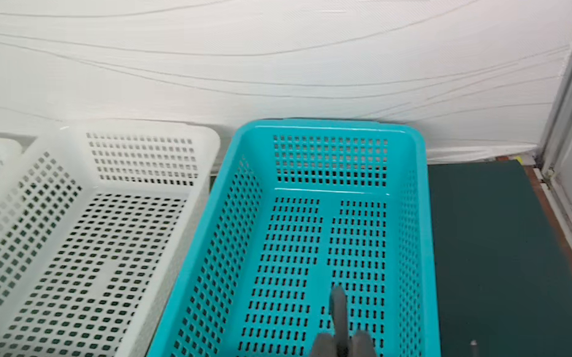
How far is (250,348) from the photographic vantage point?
0.513m

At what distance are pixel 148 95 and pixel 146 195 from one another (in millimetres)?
148

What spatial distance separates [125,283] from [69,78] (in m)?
0.272

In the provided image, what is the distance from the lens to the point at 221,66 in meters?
0.571

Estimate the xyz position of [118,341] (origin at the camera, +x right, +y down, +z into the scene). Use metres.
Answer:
(-0.190, 0.173, 0.540)

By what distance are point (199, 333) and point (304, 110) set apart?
0.311 metres

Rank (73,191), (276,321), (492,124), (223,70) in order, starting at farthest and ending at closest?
(73,191) > (492,124) > (223,70) > (276,321)

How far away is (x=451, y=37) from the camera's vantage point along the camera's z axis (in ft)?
1.677

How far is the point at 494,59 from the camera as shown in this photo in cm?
53.1

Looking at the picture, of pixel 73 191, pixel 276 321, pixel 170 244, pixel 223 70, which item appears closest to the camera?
pixel 170 244

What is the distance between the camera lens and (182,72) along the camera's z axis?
58.1cm

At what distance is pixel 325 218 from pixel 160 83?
11.62 inches

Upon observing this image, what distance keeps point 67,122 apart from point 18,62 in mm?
103

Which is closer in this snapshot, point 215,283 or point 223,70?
point 215,283

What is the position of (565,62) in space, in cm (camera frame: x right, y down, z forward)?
(39.5, -15.2, 52.6)

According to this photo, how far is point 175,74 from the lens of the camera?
58.4 cm

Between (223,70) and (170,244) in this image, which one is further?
(223,70)

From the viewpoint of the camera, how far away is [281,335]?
1.712 ft

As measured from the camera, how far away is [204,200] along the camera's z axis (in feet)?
1.832

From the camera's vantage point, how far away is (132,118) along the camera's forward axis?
2.125 feet

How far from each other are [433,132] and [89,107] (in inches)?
20.54

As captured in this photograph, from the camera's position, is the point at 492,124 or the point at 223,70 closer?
the point at 223,70

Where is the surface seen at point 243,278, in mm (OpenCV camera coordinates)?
(-49, 117, 565)
